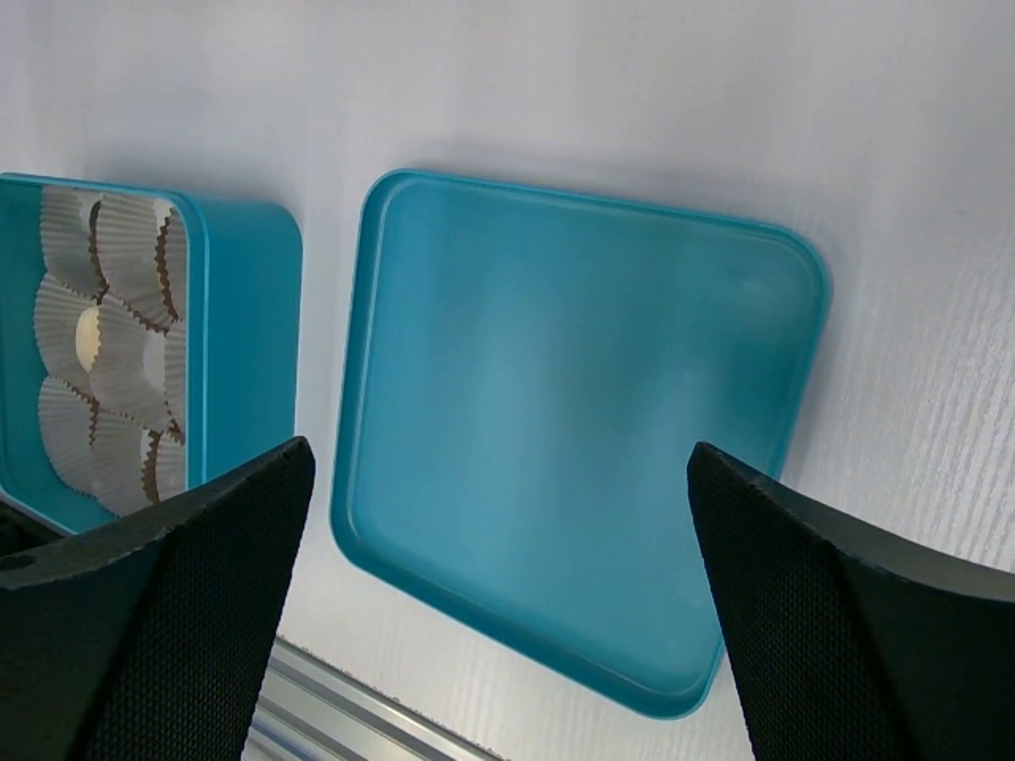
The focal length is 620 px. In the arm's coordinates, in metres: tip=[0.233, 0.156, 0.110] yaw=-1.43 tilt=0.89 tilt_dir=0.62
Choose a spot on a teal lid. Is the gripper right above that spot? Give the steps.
Teal lid: at (571, 428)
Where the gripper would land: (626, 404)
Error right in the image: about -0.022 m
Error up in the image: about -0.011 m
Image right, in the arm's axes = (cos(yaw), sin(yaw)) = (cos(-1.43), sin(-1.43)) = (0.140, -0.990)
Image up, in the arm's axes = (-sin(yaw), cos(yaw)) = (0.990, 0.140)
Move = error right * image right + error up * image up = -0.022 * (0.140, -0.990) + (-0.011) * (0.990, 0.140) = (-0.014, 0.020) m
New position = tip + move = (0.233, 0.156) + (-0.014, 0.020) = (0.219, 0.176) m
Length of the move = sqrt((-0.014)^2 + 0.020^2) = 0.024 m
Lined up (within 0.02 m)? 0.024 >= 0.02, so no
